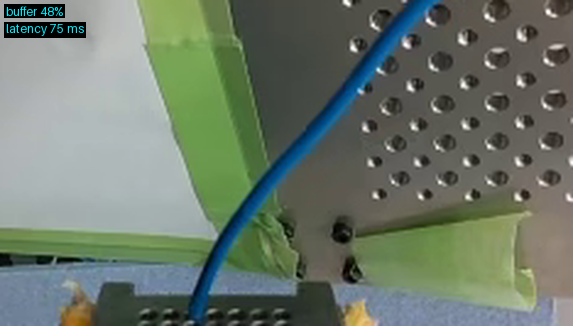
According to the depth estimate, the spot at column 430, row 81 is 0.308 meters from the camera.
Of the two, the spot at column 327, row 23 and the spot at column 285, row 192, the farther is the spot at column 285, row 192.
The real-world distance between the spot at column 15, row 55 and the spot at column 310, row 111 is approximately 0.145 meters.
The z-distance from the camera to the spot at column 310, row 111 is 0.330 meters.
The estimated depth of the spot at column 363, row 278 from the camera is 0.388 meters.
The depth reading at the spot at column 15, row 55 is 0.350 meters.
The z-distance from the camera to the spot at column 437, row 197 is 0.348 meters.
